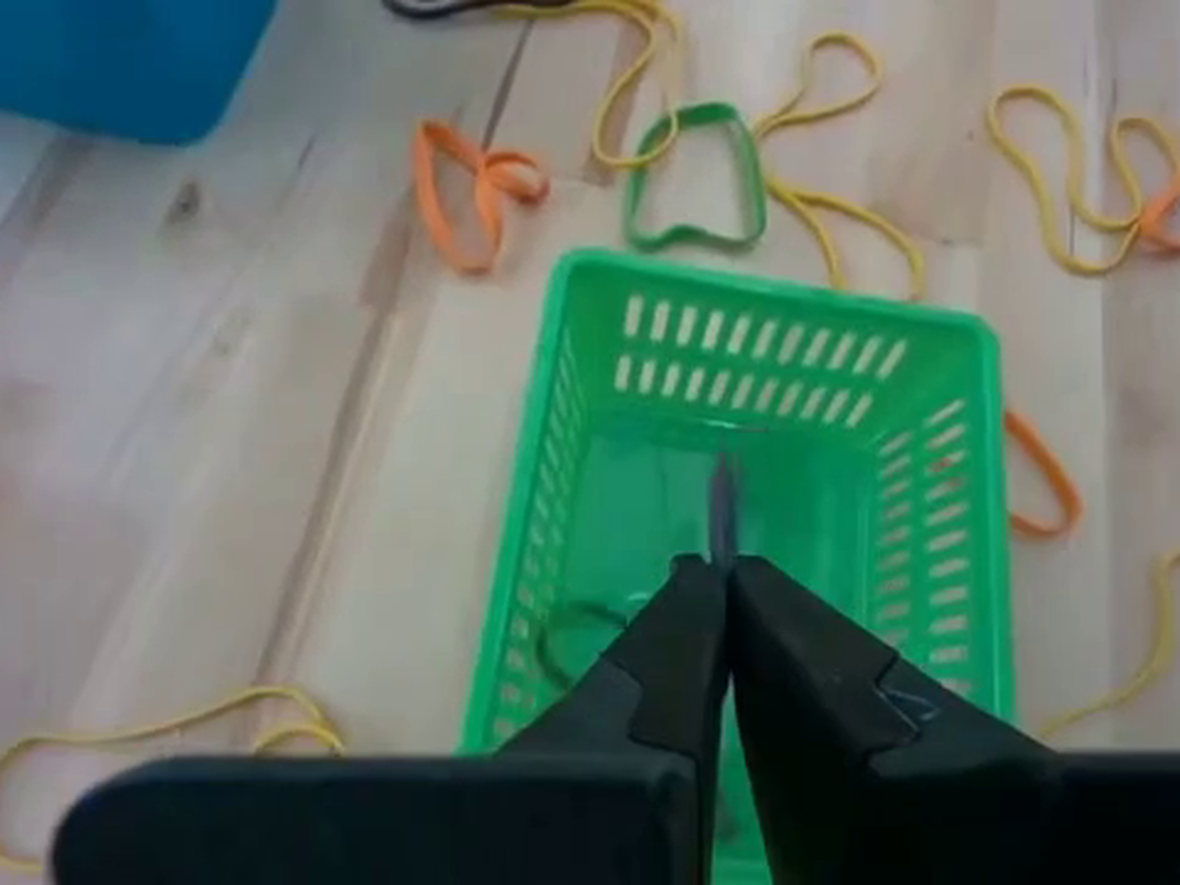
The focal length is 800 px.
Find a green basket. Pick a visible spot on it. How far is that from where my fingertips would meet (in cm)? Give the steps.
Where the fingertips would meet: pixel (727, 589), depth ≈ 11.0 cm
Green basket: pixel (834, 384), depth ≈ 22.2 cm
Ahead = object depth − fingertip depth = 22.2 − 11.0 = 11.2 cm
Right of the fingertips ≈ 4.0 cm
Down from the fingertips ≈ -3.7 cm
Straight-line distance = √(ahead² + right² + down²) = √(11.2² + 4.0² + (-3.7)²) = 12.5 cm
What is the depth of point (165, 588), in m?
0.208
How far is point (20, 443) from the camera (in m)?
0.216
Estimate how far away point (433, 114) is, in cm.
27.2
